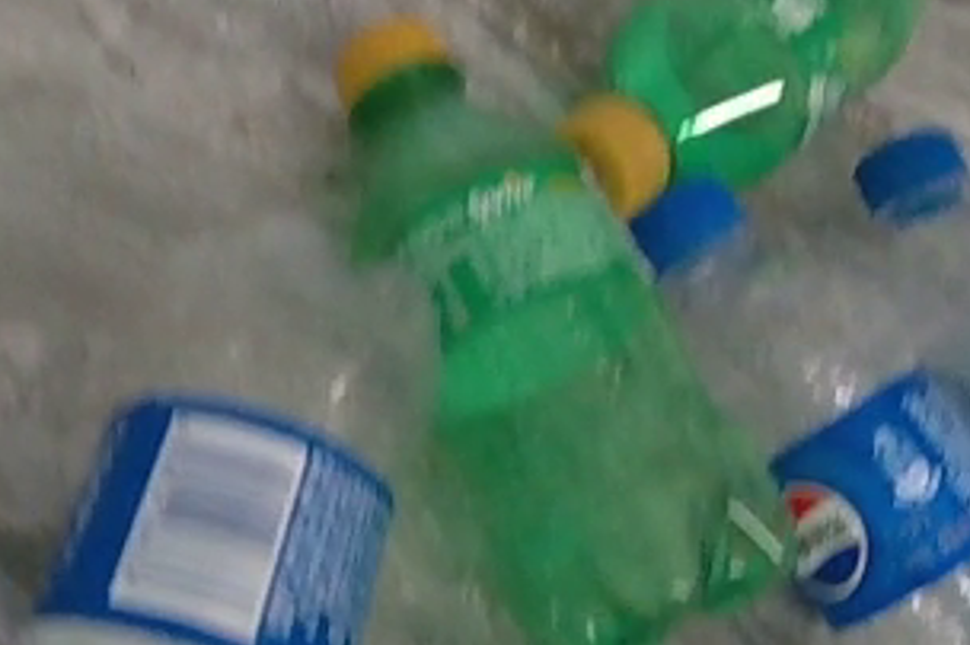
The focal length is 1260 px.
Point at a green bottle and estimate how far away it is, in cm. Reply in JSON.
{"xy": [626, 515], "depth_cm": 24.3}
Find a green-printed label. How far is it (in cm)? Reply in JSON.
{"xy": [521, 231], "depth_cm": 26.8}
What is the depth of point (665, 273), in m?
0.326
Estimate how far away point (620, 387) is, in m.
0.255
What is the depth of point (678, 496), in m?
0.244
